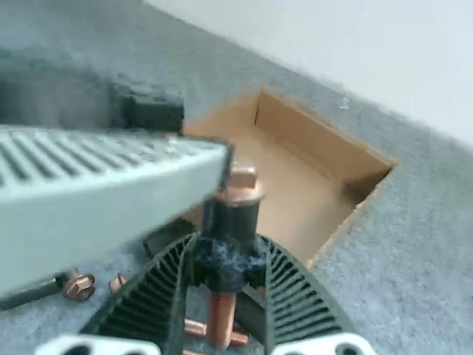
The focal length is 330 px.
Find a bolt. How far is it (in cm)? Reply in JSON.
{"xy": [79, 288], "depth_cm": 21.5}
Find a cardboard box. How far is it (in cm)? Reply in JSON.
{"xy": [321, 175], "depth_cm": 33.6}
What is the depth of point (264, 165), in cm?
33.6
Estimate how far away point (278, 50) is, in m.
0.48
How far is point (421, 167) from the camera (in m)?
0.37
